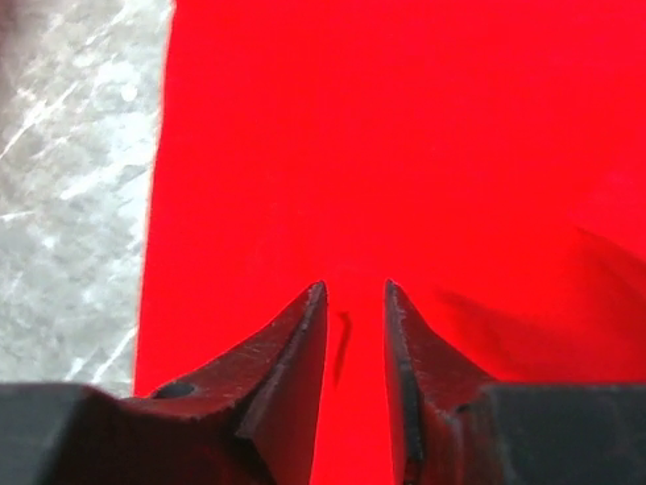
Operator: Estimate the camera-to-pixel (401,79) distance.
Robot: around 19.5 cm
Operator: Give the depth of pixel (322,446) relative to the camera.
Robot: around 22.5 cm
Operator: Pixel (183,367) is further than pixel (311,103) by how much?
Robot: around 3.8 cm
